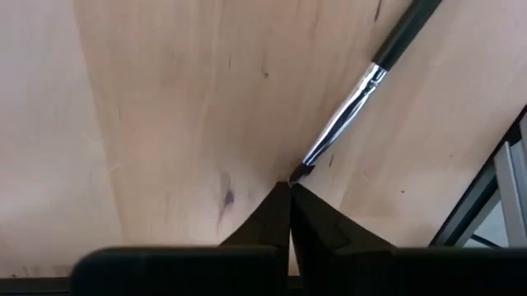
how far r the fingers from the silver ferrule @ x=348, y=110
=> Estimated at 4.3 centimetres.
